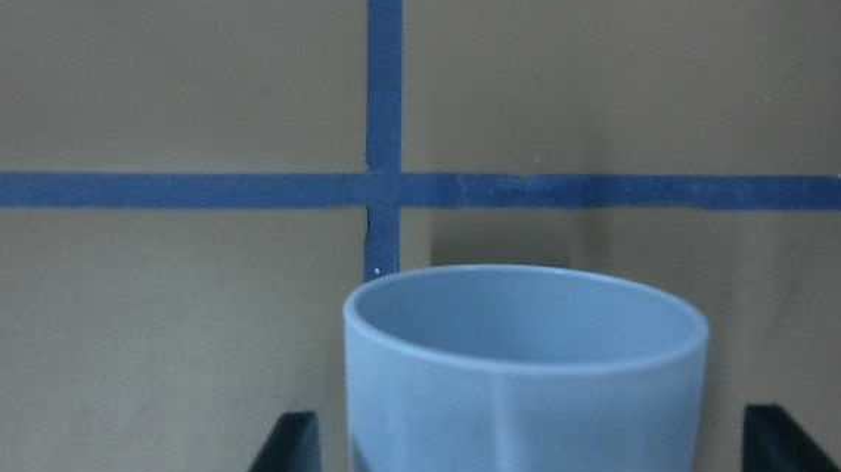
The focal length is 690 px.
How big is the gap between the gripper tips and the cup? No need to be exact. around 2 inches
